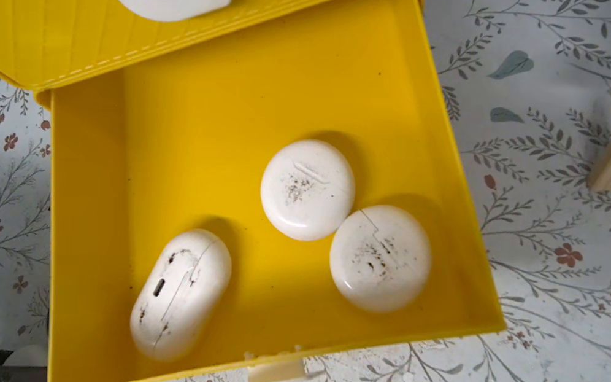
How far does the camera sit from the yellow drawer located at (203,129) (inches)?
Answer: About 10 in.
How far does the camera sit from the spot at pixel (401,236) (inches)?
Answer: About 8 in.
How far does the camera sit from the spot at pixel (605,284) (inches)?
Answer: About 10 in.
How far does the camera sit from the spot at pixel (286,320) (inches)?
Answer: About 8 in.
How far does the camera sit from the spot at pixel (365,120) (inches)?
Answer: About 9 in.
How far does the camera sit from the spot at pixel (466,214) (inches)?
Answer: About 6 in.
